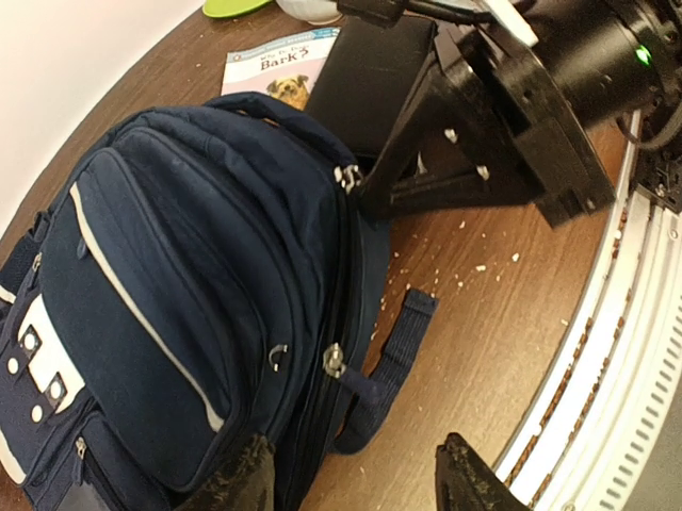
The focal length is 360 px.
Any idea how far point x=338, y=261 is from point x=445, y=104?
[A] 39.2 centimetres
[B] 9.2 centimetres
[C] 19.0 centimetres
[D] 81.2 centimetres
B
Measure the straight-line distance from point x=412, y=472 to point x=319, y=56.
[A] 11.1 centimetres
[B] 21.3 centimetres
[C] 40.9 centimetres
C
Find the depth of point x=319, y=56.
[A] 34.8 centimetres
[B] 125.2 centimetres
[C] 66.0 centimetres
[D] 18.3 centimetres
A
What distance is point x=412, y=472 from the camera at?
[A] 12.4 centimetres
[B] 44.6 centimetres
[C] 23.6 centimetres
C
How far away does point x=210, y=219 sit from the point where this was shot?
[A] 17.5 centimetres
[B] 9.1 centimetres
A
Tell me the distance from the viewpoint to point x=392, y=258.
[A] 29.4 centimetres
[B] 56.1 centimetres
A
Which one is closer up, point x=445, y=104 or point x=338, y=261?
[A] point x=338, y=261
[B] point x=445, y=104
B
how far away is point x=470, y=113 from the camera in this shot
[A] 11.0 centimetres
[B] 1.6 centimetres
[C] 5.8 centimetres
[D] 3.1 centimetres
A
